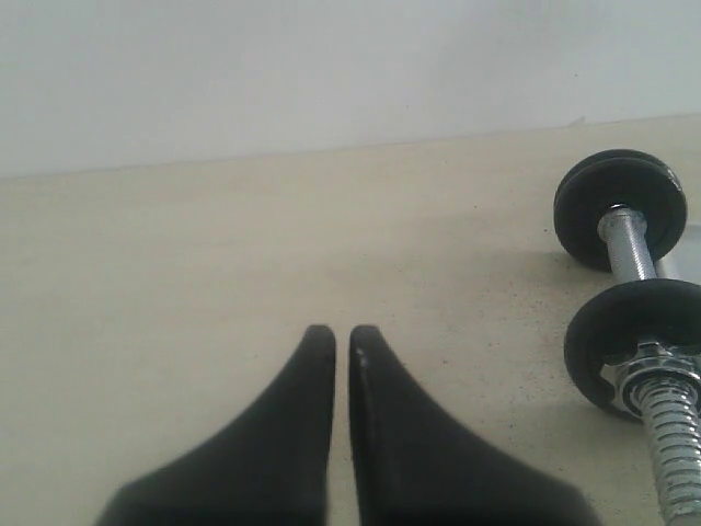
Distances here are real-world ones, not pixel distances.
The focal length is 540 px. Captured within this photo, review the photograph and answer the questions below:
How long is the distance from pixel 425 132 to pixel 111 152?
382 millimetres

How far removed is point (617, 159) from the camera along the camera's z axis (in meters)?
0.38

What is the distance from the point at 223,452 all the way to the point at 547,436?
29.5cm

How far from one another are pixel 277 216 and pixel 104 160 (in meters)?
0.26

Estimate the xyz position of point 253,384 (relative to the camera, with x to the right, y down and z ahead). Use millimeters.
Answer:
(-63, 97, 362)

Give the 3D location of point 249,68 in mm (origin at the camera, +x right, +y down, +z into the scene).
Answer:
(-110, -189, 601)

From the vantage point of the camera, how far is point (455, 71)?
2.037 ft

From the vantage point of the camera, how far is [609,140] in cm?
64.8

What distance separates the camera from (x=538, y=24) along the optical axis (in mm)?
595

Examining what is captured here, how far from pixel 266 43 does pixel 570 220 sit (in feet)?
1.21

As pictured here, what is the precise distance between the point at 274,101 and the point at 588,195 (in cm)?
37.1

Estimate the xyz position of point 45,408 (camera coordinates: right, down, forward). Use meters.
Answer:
(-0.198, 0.111, 0.356)

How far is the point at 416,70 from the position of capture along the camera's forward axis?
616mm

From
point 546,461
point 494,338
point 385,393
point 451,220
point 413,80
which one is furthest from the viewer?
point 413,80

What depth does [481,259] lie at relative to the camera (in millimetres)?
465

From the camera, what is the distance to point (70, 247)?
0.52 m

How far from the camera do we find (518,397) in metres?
0.34

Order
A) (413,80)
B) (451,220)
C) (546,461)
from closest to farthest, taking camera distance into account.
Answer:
(546,461) < (451,220) < (413,80)

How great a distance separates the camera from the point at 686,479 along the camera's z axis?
0.683 ft

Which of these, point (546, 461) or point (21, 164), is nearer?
point (546, 461)

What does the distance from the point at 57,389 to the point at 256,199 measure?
0.900ft

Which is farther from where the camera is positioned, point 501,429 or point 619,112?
point 619,112

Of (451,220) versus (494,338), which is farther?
(451,220)
